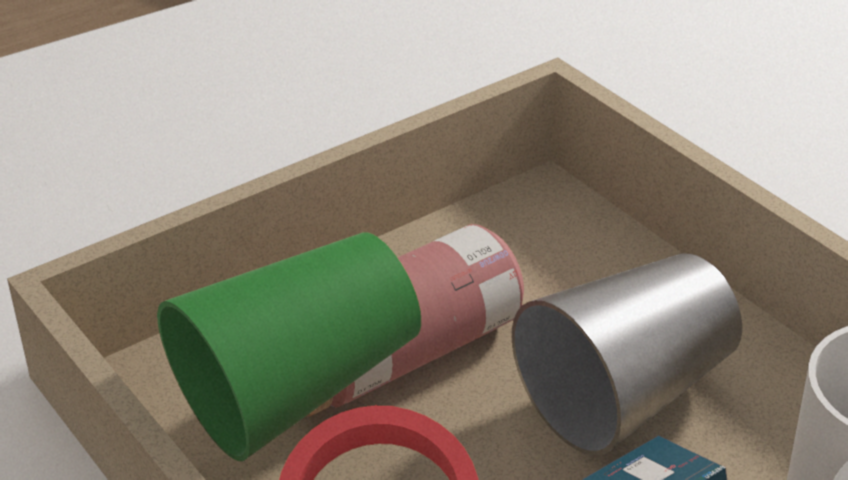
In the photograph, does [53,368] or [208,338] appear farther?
[53,368]

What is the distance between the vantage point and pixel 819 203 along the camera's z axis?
1.016 m

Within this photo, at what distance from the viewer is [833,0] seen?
1238 mm

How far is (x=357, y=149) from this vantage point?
94.0 cm

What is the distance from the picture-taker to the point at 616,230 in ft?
3.247

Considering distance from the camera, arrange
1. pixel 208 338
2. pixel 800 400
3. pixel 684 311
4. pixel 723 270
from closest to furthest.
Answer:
1. pixel 208 338
2. pixel 684 311
3. pixel 800 400
4. pixel 723 270

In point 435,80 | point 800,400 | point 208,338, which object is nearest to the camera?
point 208,338

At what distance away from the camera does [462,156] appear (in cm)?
99.8

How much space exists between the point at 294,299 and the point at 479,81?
1.445 feet

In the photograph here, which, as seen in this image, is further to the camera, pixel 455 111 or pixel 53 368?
pixel 455 111

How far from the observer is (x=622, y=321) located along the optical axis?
78.8 centimetres

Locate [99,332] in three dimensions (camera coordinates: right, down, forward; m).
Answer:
(-0.190, 0.054, 0.885)

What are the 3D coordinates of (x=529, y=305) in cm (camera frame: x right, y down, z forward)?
(5.7, 3.5, 81.3)

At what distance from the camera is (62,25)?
8.639 feet

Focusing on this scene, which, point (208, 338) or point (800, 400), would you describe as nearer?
point (208, 338)

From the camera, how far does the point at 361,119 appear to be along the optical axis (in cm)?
110.5

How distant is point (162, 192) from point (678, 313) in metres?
0.397

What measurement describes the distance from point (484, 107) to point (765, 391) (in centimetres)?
26.3

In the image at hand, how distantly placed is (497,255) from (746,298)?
16.9 centimetres

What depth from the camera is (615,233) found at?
0.987 metres

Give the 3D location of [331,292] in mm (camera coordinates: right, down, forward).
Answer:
(-46, 26, 753)

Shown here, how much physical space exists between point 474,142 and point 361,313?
26.9 centimetres

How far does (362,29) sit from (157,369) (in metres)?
0.419
